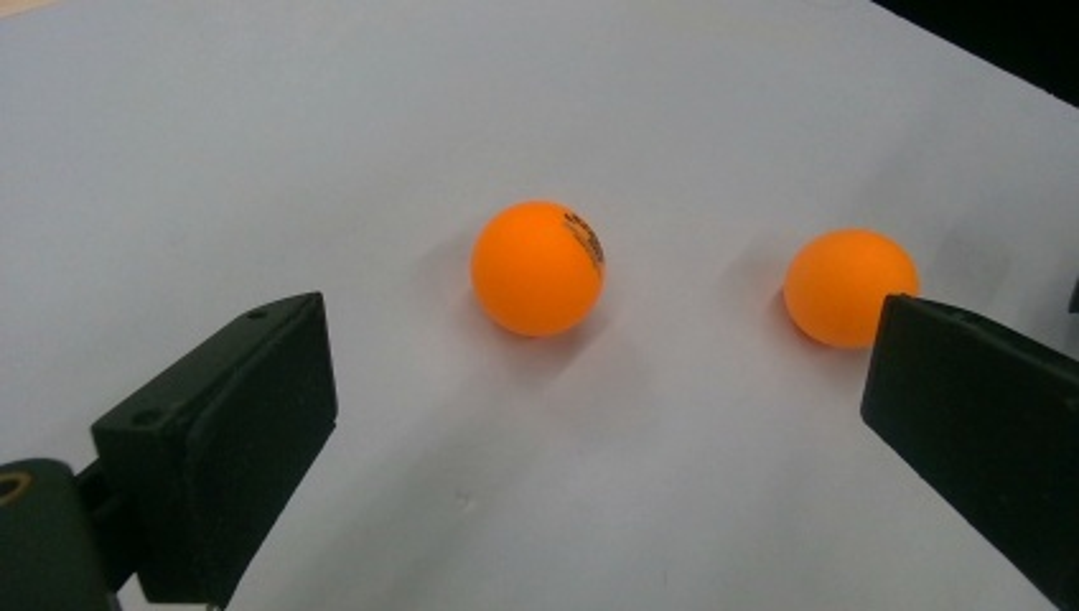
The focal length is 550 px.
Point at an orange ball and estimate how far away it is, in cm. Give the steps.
Position in the image: (538, 250)
Edges: (538, 202), (538, 334)
Apparent size = 334 − 202 = 132 px
Physical size ≈ 3.8 cm
Distance from the camera = focal length × physical size / apparent size = 550 × 3.8 / 132 = 15.8 cm
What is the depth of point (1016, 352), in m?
0.07
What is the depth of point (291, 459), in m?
0.08
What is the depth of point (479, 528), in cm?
14.4
